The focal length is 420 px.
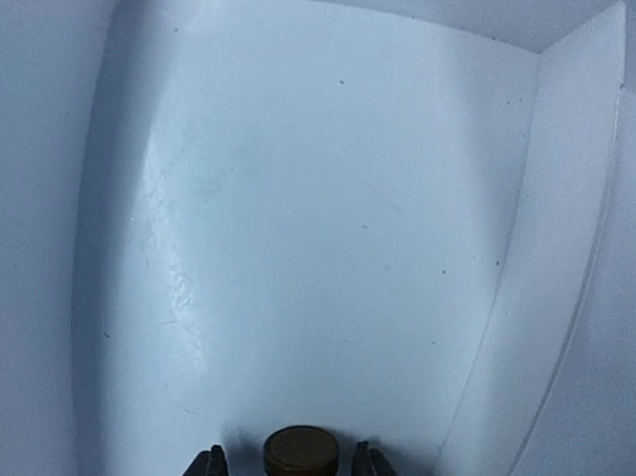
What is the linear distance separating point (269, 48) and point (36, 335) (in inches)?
3.25

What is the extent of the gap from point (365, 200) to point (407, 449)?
6.1 centimetres

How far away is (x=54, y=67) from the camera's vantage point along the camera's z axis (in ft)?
0.224

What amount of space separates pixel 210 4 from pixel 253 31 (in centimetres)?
1.2

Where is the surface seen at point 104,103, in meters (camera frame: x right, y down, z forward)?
(-0.049, -0.032, 0.084)

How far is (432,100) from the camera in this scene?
8.2 cm

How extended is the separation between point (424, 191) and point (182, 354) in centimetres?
6.5

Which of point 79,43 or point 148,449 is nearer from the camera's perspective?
point 79,43

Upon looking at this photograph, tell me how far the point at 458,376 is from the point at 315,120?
6.5cm

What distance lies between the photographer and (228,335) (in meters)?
0.090

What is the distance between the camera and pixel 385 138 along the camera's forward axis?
0.084m

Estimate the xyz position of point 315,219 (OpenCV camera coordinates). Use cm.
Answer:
(-0.1, -0.4, 8.6)

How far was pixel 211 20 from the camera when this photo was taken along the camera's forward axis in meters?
0.081

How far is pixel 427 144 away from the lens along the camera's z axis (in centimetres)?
8.3

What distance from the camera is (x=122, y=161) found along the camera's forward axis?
3.38 inches

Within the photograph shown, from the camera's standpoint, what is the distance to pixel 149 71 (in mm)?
83

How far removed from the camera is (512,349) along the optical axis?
7.6cm

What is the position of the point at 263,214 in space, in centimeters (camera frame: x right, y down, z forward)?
(-1.1, -0.5, 8.7)
